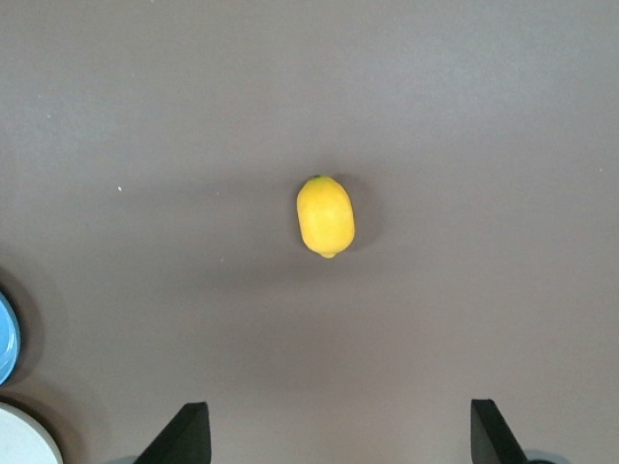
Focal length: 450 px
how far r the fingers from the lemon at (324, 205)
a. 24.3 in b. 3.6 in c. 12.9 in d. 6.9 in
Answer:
c.
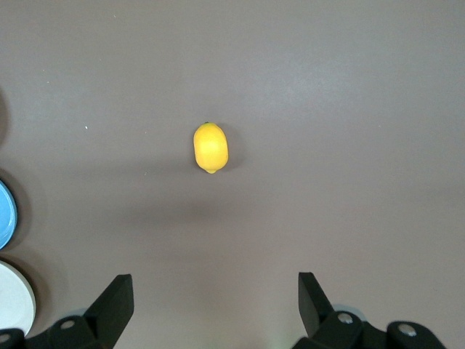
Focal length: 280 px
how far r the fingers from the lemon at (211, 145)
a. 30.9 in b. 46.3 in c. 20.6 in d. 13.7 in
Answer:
d.
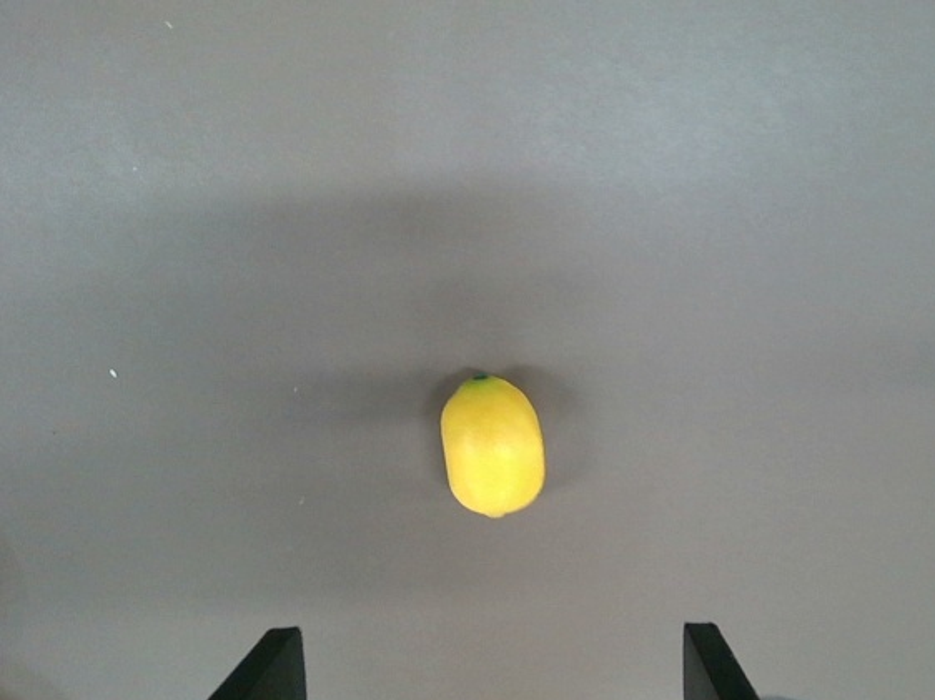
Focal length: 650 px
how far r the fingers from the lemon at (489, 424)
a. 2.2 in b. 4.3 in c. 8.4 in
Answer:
c.
